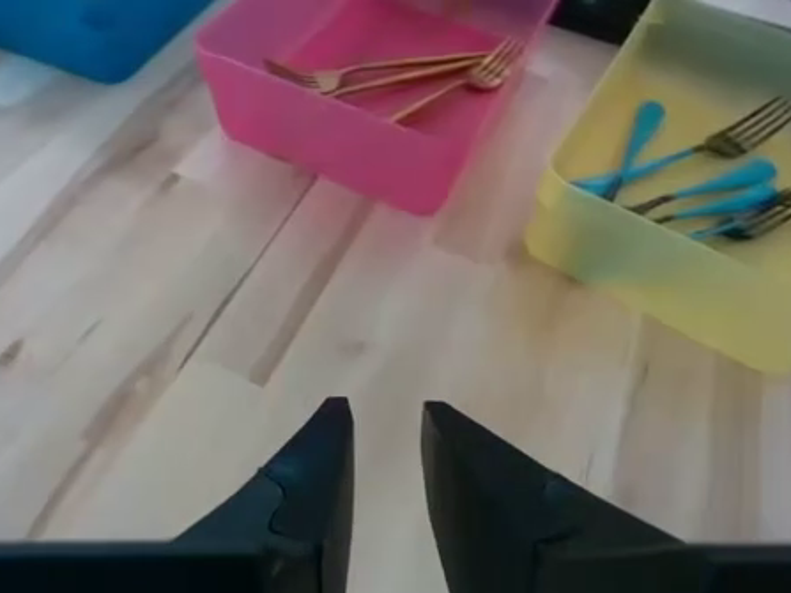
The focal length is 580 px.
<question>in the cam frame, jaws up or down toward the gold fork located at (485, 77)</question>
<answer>up</answer>
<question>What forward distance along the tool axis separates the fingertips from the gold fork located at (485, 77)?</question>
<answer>0.391 meters</answer>
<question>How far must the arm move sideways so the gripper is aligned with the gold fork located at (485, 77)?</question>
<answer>right by 0.106 meters</answer>
